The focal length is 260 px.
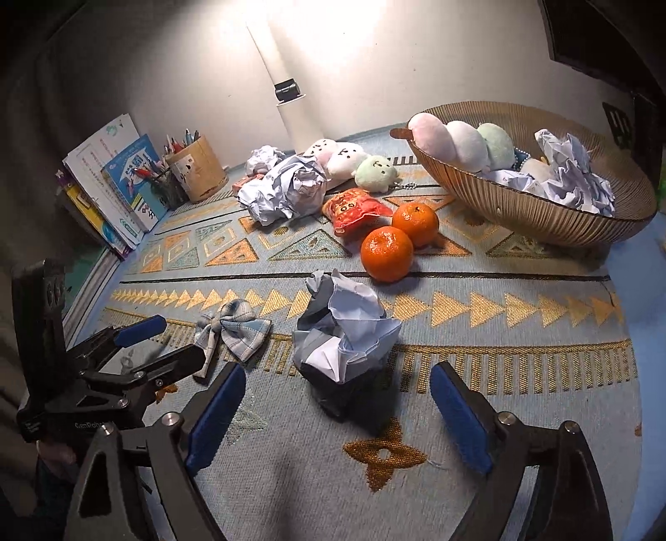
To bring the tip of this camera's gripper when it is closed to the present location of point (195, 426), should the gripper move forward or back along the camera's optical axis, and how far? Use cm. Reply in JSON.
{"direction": "back", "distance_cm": 6.3}

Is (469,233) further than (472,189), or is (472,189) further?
(469,233)

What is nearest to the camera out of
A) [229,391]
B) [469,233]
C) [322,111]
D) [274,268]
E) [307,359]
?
[229,391]

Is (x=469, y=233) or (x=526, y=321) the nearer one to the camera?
(x=526, y=321)

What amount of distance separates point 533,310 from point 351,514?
171 millimetres

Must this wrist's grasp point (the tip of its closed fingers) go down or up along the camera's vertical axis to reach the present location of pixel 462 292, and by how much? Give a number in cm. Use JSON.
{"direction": "up", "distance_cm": 3.9}

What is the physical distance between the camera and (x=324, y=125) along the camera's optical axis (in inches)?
14.39

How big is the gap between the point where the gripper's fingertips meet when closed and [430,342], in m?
0.062

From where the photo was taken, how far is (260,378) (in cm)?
17.1

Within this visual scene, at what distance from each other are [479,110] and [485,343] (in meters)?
0.302

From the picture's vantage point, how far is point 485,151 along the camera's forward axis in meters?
0.174

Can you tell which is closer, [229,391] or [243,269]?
[229,391]

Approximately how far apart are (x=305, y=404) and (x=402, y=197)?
220 mm

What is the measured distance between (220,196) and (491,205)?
1.469 feet

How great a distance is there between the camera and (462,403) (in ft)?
0.258

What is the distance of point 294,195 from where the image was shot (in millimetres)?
242

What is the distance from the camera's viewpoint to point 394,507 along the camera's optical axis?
0.098 metres

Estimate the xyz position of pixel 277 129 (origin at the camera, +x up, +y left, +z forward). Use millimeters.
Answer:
(301, 106, 387)

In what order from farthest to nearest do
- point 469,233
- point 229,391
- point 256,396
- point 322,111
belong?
1. point 322,111
2. point 469,233
3. point 256,396
4. point 229,391

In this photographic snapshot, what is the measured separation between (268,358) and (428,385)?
11.2 centimetres

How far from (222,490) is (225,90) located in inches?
22.03

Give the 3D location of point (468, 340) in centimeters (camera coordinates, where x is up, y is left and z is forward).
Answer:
(-2.8, -8.2, 14.3)

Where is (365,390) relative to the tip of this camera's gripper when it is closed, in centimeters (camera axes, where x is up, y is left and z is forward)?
(-2.0, -1.6, 1.7)

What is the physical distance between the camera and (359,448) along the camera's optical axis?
0.409 feet

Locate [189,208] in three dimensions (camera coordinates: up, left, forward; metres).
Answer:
(0.184, 0.310, 0.456)

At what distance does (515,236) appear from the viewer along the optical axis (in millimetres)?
178

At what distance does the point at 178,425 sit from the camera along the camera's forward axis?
0.209 feet
